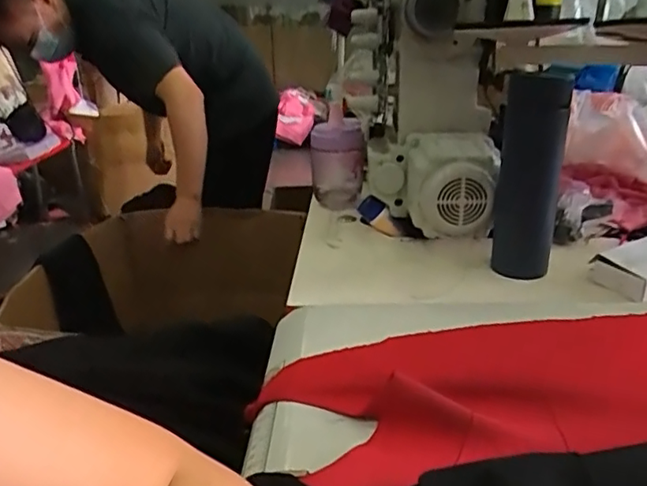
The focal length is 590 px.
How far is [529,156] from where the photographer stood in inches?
30.14

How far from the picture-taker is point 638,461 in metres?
0.31

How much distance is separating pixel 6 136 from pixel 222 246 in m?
1.36

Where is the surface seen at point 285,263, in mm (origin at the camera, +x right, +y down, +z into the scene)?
(-97, 51, 1491)

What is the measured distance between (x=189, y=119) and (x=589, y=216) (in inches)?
37.44

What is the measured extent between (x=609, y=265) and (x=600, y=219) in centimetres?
11.9

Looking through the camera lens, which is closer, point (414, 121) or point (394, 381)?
point (394, 381)

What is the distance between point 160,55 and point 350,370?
116.8cm

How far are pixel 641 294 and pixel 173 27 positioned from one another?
1217mm

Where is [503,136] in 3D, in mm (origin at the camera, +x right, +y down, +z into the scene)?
(235, -139, 771)

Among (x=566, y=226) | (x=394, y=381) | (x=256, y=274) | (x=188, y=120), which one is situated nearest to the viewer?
(x=394, y=381)

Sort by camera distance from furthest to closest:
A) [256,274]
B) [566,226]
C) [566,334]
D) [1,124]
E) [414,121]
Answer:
[1,124], [256,274], [414,121], [566,226], [566,334]

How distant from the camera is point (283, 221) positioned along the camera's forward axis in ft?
4.80

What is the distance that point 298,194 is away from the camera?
2.12 metres

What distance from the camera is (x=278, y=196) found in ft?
7.23

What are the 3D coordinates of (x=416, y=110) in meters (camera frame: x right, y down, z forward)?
(0.134, -0.190, 0.849)

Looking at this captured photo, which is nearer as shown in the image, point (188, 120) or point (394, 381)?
point (394, 381)

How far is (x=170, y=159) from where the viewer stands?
81.26 inches

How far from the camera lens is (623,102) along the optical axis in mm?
817

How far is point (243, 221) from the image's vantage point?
1512 mm

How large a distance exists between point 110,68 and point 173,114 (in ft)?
1.31

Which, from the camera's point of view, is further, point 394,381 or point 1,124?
point 1,124

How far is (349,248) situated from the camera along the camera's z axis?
2.568 feet
